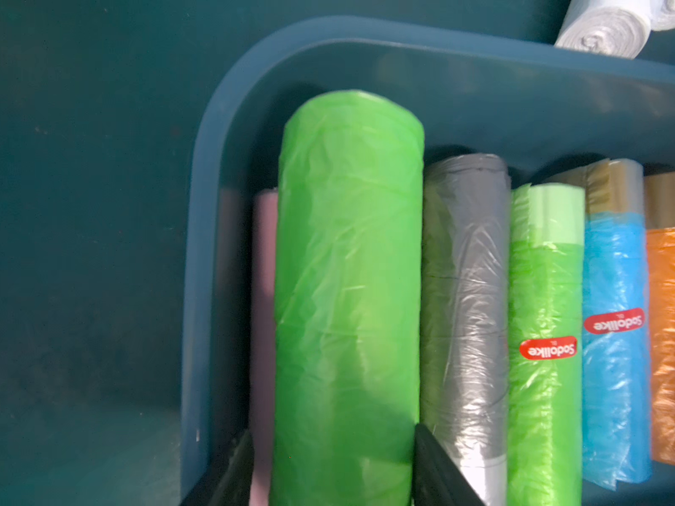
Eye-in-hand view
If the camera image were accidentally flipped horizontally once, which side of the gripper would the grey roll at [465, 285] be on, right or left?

left

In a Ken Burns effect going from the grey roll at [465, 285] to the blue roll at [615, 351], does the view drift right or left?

right

